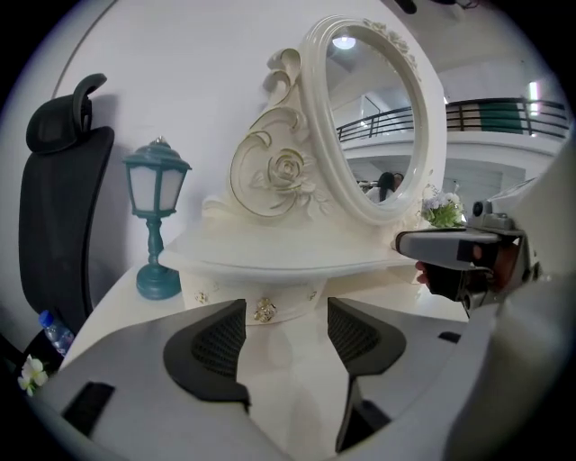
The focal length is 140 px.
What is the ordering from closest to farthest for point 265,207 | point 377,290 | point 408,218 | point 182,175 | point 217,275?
1. point 217,275
2. point 182,175
3. point 265,207
4. point 377,290
5. point 408,218

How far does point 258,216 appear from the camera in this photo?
0.724 feet

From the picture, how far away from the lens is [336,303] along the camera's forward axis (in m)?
0.078

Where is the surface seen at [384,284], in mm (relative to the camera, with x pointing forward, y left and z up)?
(311, -267, -146)

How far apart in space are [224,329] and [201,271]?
5.0 cm

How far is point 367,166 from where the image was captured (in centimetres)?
338.4

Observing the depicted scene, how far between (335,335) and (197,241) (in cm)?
14.6

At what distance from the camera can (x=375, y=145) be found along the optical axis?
117.95 inches

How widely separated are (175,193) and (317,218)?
232 mm

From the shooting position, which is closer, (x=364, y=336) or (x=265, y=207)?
(x=364, y=336)

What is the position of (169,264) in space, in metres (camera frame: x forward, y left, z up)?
(0.086, 0.093, -0.026)

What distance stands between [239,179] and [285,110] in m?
0.134

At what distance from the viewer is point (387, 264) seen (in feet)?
0.657

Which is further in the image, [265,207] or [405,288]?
[405,288]

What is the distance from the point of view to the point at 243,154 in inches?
7.06

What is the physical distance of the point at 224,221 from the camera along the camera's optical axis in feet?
0.666

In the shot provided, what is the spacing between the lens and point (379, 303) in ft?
0.747
